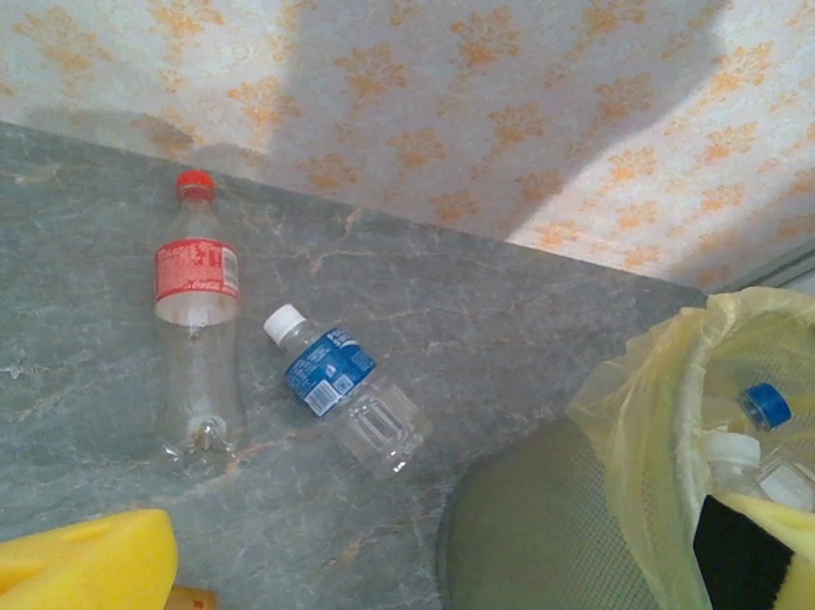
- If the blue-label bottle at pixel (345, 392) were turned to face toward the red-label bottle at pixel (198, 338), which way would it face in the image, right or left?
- left
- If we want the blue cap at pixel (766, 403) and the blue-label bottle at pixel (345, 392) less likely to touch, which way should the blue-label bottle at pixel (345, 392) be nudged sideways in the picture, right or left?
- left
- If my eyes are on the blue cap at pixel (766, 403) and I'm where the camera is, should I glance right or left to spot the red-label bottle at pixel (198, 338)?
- left
